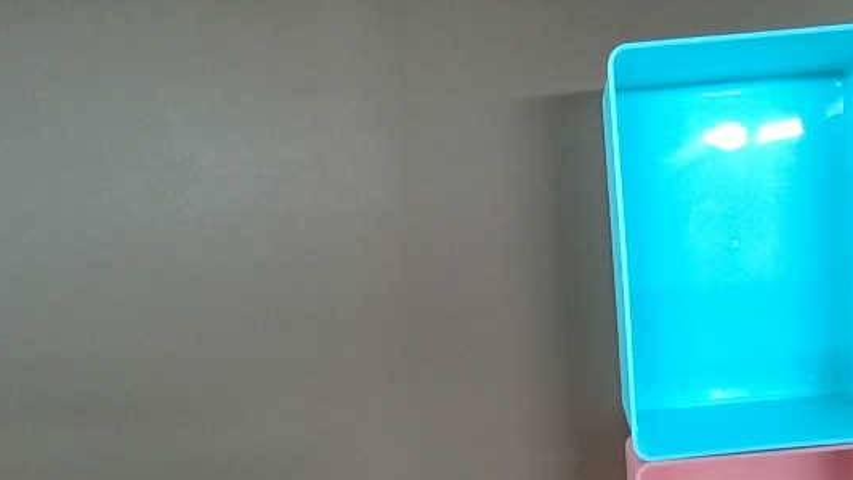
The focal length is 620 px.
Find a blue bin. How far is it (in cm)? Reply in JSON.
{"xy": [772, 153], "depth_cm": 56.3}
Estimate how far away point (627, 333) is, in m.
0.479
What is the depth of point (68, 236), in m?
0.569
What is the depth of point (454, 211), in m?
0.566
